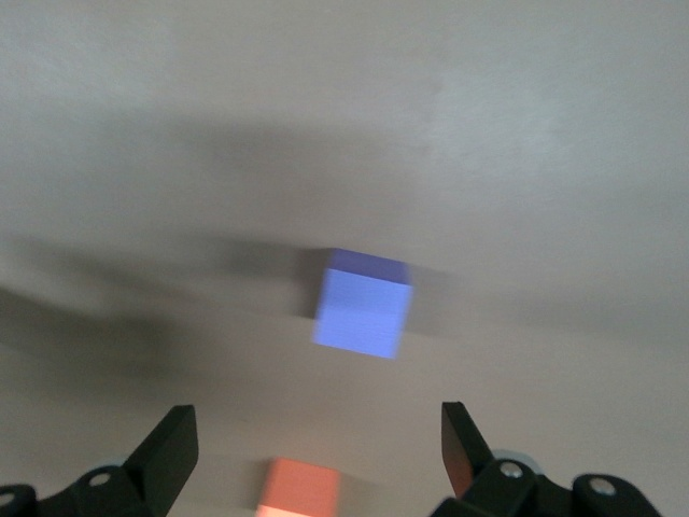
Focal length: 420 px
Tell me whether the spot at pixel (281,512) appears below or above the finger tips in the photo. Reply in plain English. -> In the photo, the spot at pixel (281,512) is below the finger tips.
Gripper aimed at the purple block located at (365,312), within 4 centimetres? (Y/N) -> Y.
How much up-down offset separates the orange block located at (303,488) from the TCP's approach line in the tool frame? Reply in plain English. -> A correction of 18.1 centimetres down.
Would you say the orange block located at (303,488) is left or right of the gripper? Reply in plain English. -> Left, that's it.
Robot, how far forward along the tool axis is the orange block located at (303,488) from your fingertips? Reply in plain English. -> I'd say 20.7 centimetres.
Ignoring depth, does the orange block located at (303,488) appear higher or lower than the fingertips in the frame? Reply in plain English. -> The orange block located at (303,488) is lower in the frame.
